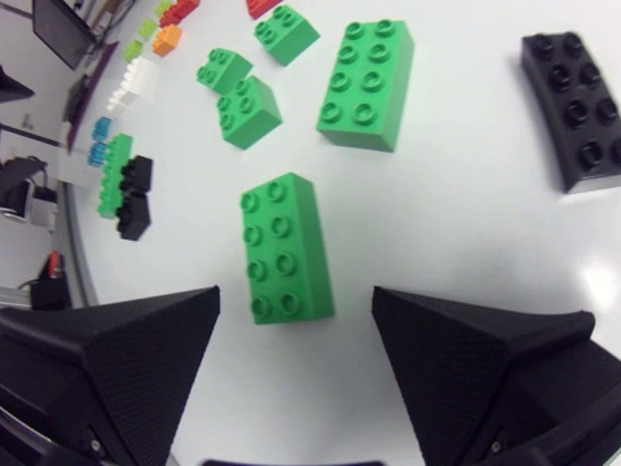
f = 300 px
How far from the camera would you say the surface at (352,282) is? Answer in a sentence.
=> I'd say 0.124 m.
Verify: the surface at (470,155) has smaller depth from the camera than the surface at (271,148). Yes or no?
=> yes
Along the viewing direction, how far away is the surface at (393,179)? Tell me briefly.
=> Roughly 0.120 m from the viewpoint.
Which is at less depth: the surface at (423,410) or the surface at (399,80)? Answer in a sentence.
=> That would be the surface at (423,410).
